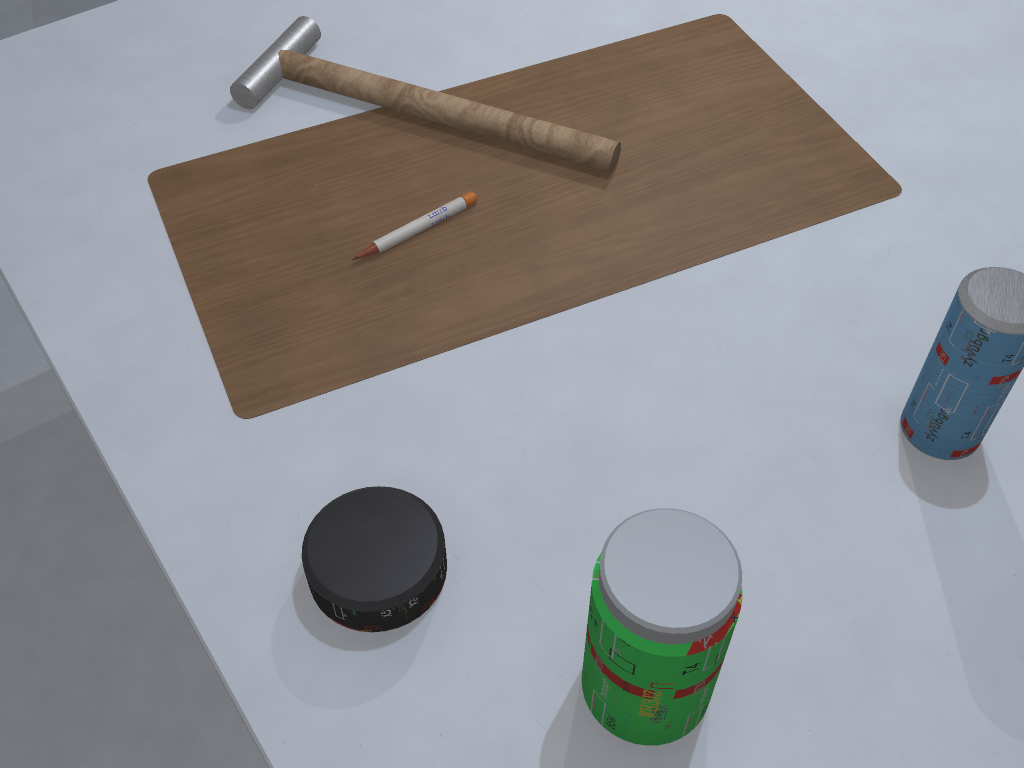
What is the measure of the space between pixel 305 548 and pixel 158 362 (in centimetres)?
21.8

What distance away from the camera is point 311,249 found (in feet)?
2.80

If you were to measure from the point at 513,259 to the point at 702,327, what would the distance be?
0.507 feet

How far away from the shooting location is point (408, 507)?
26.19 inches

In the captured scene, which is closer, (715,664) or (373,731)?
(715,664)

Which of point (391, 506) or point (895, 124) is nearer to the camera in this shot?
point (391, 506)

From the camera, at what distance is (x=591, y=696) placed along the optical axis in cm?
60.1

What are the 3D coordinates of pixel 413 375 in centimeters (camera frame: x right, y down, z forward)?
(-6.9, -0.6, 77.5)

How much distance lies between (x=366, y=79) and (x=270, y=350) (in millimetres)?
291

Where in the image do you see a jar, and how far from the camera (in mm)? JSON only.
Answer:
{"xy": [659, 624], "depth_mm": 503}

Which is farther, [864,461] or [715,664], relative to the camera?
[864,461]

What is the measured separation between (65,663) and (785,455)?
96.7cm

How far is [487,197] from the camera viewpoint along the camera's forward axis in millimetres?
890

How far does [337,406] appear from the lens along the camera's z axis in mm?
758

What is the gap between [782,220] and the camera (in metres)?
0.87

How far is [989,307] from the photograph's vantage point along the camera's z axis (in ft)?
2.07

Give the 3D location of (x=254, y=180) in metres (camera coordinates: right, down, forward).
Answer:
(-0.212, -0.168, 0.904)

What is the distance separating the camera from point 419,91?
0.94m

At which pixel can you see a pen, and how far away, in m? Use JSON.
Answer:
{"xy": [419, 225], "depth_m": 0.857}
